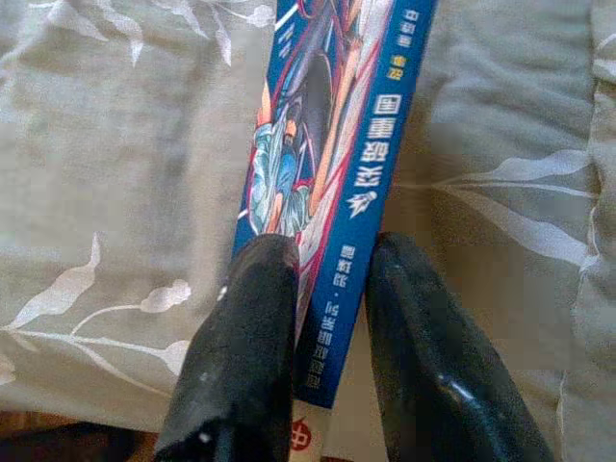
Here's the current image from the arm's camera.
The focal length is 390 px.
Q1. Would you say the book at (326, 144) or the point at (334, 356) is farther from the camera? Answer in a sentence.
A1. The book at (326, 144) is more distant.

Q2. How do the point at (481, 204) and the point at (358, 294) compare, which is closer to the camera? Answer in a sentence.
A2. The point at (358, 294) sits closer.

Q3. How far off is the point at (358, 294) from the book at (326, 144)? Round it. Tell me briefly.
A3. Around 5 cm, point to point.

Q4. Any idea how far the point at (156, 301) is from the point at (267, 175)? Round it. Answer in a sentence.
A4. My estimate is 10 cm.

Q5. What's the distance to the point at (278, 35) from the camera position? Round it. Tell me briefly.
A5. Looks like 23 cm.

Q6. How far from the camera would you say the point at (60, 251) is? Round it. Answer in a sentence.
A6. The camera is 23 cm from the point at (60, 251).

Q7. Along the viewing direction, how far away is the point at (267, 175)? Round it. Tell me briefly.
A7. About 20 cm.

